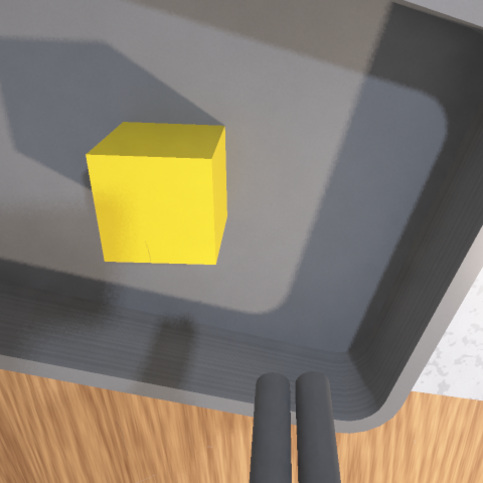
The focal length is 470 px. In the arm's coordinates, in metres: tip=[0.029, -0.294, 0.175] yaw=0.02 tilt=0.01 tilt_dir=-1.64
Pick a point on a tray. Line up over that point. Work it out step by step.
Tray: pixel (318, 186)
Where the gripper would land: (287, 180)
Gap right in the image ≈ 0.013 m
Gap up in the image ≈ -0.003 m
Image right, in the arm's axes = (cos(yaw), sin(yaw)) = (cos(0.02), sin(0.02)) = (1.000, 0.020)
Image up, in the arm's axes = (-sin(yaw), cos(yaw)) = (-0.020, 1.000)
Move = gap right · image right + gap up · image up = 0.013 · (1.000, 0.020) + (-0.003) · (-0.020, 1.000) = (0.013, -0.003) m
Goal = tip + move = (0.029, -0.294) + (0.013, -0.003) = (0.042, -0.297) m
Length of the move = √(0.013² + (-0.003)²) = 0.013 m
Lined up before the move (within 0.02 m)? 0.013 < 0.02, so yes
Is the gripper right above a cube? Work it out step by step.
Cube: pixel (160, 192)
Where the gripper would land: (287, 180)
Gap right in the image ≈ -0.043 m
Gap up in the image ≈ 0.012 m (as if seen from straight overhead; perspective puts the point's pixel below the landing spot)
Image right, in the arm's axes = (cos(yaw), sin(yaw)) = (cos(0.02), sin(0.02)) = (1.000, 0.020)
Image up, in the arm's axes = (-sin(yaw), cos(yaw)) = (-0.020, 1.000)
Move = gap right · image right + gap up · image up = -0.043 · (1.000, 0.020) + 0.012 · (-0.020, 1.000) = (-0.043, 0.011) m
Goal = tip + move = (0.029, -0.294) + (-0.043, 0.011) = (-0.014, -0.283) m
Length of the move = √((-0.043)² + 0.011²) = 0.044 m
Lined up (within 0.02 m)? 0.044 ≥ 0.02, so no
